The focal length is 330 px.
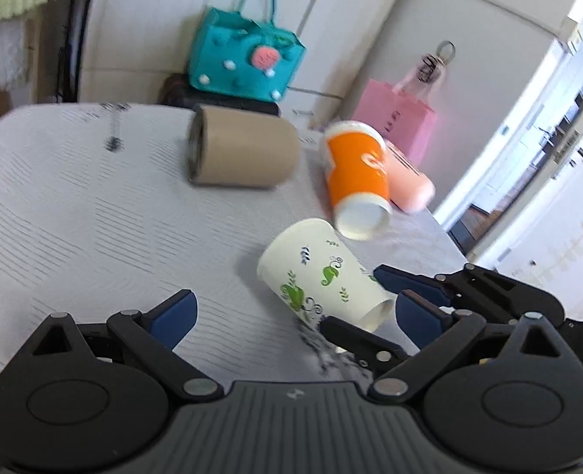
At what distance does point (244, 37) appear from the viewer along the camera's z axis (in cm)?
68.4

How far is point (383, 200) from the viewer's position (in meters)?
0.313

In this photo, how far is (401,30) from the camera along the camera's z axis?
98.4 centimetres

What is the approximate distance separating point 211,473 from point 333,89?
52.22 inches

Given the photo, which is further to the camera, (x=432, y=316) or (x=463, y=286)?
(x=463, y=286)

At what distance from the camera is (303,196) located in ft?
1.182

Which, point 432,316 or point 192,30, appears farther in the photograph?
point 192,30

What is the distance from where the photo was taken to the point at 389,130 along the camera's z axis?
100.5cm

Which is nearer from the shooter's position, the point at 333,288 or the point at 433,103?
the point at 333,288

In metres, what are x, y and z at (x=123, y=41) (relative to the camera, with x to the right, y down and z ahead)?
(-0.473, -0.535, 0.695)

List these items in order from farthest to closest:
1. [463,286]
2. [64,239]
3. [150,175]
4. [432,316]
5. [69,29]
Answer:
1. [69,29]
2. [150,175]
3. [64,239]
4. [463,286]
5. [432,316]

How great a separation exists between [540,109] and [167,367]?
1.084 meters

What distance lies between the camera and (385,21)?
1017 mm

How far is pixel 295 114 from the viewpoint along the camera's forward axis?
47.69 inches

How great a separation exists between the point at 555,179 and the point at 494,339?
1.023 m

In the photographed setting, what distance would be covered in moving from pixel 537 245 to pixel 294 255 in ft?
5.682

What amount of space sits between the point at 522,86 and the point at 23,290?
41.15 inches

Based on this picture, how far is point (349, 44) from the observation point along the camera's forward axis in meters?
1.049

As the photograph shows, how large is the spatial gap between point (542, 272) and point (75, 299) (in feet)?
6.085

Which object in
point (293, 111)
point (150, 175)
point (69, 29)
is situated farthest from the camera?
point (293, 111)

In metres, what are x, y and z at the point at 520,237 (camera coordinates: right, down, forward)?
(1.249, 0.024, 1.457)

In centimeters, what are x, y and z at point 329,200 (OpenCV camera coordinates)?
(4.4, -4.2, 37.6)

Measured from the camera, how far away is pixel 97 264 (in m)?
0.205
